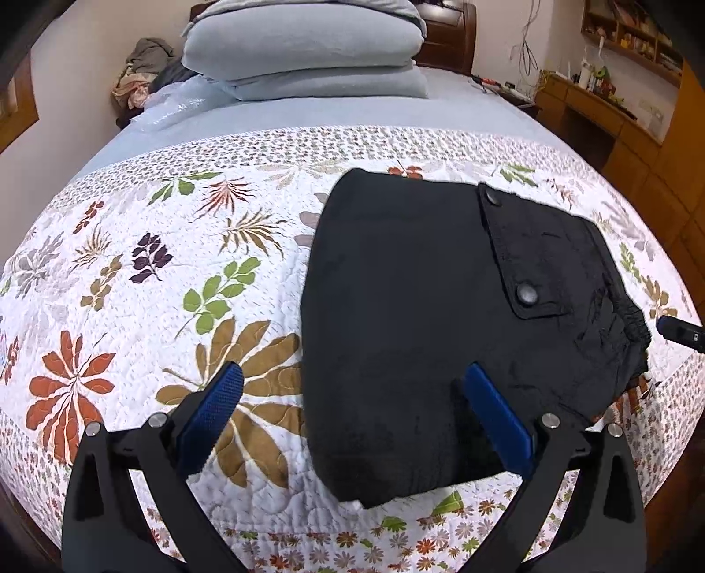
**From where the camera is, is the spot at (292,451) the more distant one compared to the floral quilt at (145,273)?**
No

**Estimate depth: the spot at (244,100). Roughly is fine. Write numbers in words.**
Sixty-four centimetres

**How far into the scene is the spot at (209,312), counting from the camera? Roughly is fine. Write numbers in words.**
Twenty-two centimetres

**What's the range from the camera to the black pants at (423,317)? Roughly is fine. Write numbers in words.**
Fourteen centimetres

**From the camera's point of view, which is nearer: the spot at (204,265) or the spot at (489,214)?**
The spot at (489,214)

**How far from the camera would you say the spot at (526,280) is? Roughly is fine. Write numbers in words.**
Sixteen centimetres

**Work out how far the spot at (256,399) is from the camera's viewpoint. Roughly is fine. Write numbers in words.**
Seventeen centimetres

